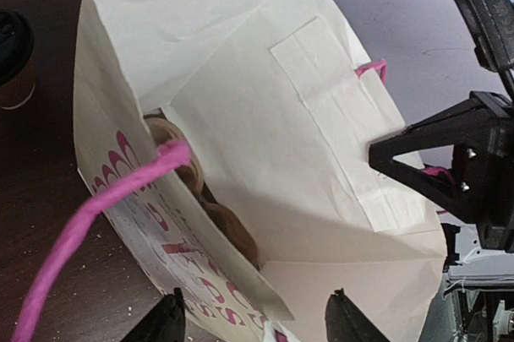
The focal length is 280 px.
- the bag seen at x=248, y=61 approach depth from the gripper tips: 5.4 inches
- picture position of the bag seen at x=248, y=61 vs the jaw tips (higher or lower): higher
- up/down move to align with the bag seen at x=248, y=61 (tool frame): 2.8 inches up
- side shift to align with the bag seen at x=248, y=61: 0.3 inches left
